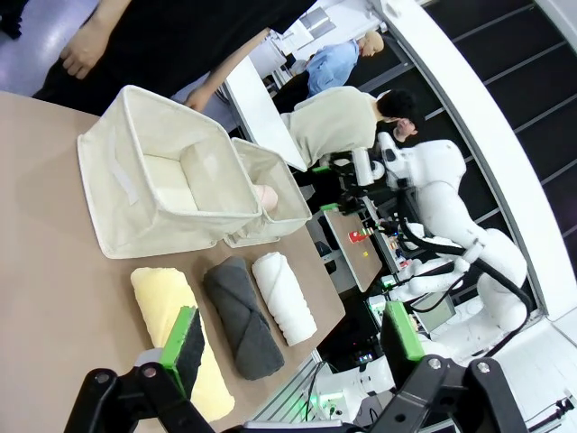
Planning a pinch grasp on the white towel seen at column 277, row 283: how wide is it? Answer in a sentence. It's about 8.2 centimetres across.
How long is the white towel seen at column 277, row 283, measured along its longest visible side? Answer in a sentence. I make the white towel seen at column 277, row 283 about 21.0 centimetres.
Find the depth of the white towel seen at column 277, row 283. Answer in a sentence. I'd estimate 69.3 centimetres.
